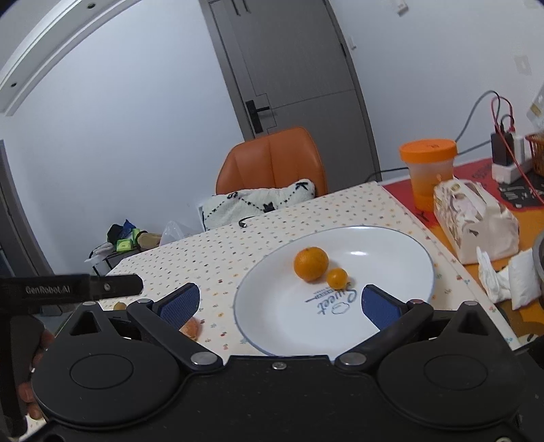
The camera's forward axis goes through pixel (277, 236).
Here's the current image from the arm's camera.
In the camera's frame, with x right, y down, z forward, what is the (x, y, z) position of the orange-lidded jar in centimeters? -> (22.7, -8.3, 33.5)
